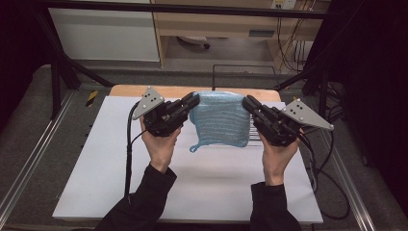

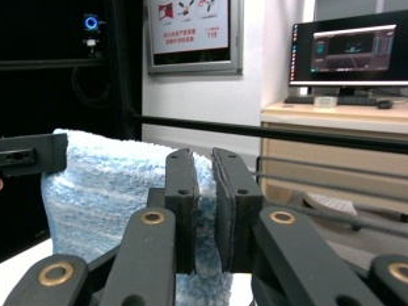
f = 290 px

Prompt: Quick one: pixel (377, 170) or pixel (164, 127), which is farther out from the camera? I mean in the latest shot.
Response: pixel (164, 127)

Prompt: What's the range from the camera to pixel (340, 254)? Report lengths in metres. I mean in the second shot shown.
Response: 1.54

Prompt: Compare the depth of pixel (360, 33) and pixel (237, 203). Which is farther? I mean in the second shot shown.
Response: pixel (360, 33)

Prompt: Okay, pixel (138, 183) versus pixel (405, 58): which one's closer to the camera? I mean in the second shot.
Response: pixel (138, 183)

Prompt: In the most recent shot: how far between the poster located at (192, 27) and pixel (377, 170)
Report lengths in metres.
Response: 1.14

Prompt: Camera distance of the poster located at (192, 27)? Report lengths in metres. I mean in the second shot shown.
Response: 1.55

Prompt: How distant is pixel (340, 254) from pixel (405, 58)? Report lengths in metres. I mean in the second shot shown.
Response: 1.02

